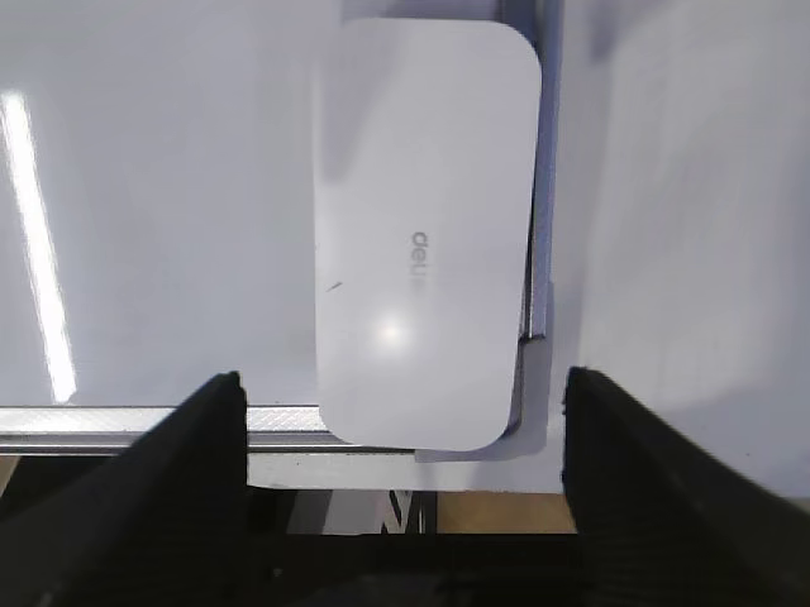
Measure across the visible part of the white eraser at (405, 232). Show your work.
Real span ≈ 6.0 cm
Edge pixels: (315, 227), (528, 239)
Span in the image = √((528 − 315)² + (239 − 227)²) = 213 px
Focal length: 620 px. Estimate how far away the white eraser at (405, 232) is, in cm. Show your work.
Distance = focal length × real span ÷ span in the image = 620 × 6.0 ÷ 213 = 17.5 cm
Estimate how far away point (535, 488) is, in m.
0.25
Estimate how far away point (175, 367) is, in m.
0.23
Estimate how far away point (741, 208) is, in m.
0.21
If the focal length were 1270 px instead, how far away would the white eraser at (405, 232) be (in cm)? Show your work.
Distance = focal length × real span ÷ span in the image = 1270 × 6.0 ÷ 213 = 35.8 cm
